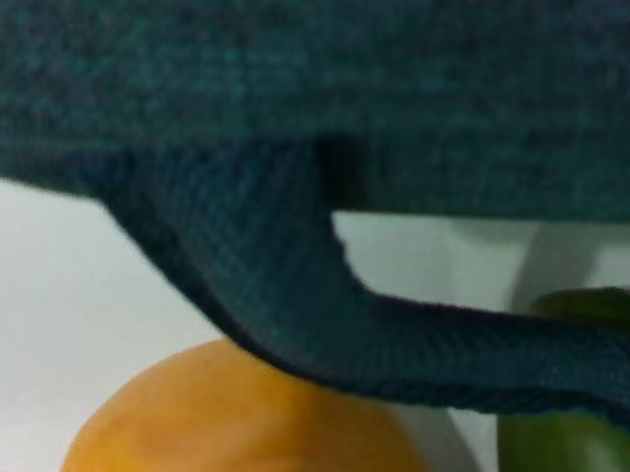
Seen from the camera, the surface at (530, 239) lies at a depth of 21cm.
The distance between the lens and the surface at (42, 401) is 23cm.
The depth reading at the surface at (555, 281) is 20cm.
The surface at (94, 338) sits 23cm from the camera.
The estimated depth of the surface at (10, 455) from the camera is 23cm.
